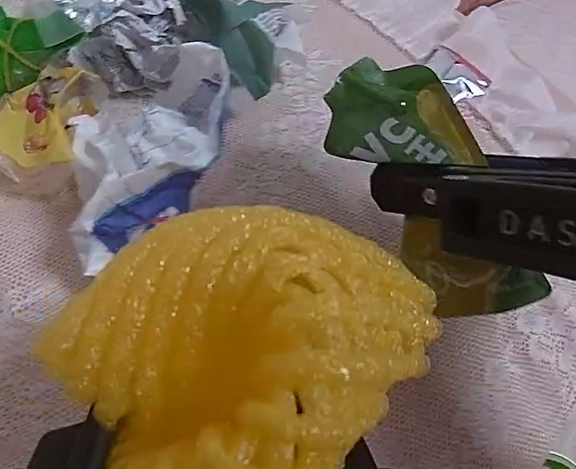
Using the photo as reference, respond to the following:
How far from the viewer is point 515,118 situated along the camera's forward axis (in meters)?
0.309

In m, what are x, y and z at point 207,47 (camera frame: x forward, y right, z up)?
(0.181, -0.028, 0.071)

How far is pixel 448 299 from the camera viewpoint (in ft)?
0.593

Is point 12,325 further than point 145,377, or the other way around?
point 12,325

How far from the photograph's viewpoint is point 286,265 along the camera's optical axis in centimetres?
9.1

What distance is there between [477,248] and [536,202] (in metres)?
0.021

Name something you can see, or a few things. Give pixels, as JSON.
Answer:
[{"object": "yellow foam fruit net", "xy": [241, 378]}]

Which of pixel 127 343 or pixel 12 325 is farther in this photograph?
pixel 12 325

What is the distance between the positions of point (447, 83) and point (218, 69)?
149 millimetres

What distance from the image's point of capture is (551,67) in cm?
100.9

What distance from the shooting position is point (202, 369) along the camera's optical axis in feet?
0.283

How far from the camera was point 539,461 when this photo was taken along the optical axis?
19.6 cm

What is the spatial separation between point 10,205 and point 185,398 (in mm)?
173

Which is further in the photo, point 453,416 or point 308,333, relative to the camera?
point 453,416

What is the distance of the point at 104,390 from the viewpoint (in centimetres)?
8.6

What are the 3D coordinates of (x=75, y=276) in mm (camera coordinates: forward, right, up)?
(199, -89, -17)

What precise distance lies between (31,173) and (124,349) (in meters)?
0.151

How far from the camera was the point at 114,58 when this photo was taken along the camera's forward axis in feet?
0.796
